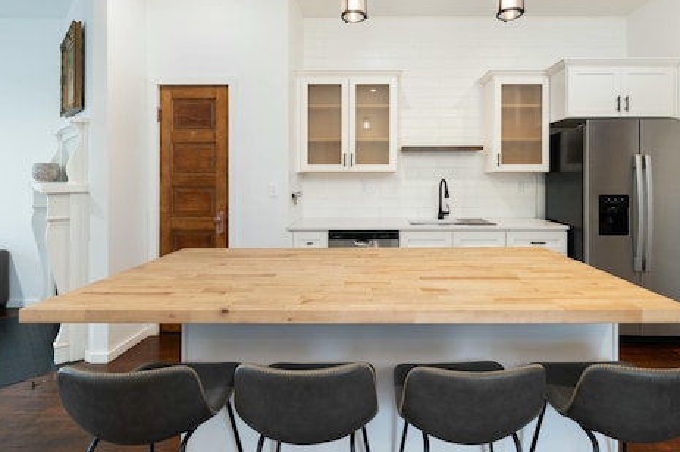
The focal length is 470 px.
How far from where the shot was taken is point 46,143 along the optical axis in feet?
16.8

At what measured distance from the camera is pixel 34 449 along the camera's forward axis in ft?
7.94

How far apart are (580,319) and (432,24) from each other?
3.94 meters

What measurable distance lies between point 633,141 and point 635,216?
584mm

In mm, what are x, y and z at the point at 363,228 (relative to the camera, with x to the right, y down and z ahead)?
(210, 18, 3919)

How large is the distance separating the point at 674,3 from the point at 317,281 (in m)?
4.06

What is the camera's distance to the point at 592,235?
3530mm

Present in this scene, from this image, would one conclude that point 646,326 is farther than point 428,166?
No

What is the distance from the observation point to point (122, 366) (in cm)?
347

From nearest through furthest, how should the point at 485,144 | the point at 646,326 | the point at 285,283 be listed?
the point at 285,283
the point at 646,326
the point at 485,144

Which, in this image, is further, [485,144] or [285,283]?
[485,144]

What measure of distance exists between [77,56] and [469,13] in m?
3.33

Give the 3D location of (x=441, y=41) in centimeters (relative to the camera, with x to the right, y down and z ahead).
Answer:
(100, -180, 451)

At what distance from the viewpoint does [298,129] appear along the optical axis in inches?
167

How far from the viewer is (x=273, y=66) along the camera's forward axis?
396 centimetres

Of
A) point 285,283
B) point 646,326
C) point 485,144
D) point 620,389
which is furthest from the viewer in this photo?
point 485,144

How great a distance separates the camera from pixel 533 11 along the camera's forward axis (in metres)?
4.27

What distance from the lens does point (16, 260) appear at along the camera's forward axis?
17.0ft

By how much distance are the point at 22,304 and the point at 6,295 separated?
0.18 m

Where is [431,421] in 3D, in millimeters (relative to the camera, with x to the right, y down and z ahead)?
(258, 546, 1294)

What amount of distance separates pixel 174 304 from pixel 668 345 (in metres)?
3.78

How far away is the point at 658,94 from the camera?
145 inches

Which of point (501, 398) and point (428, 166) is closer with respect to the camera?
point (501, 398)
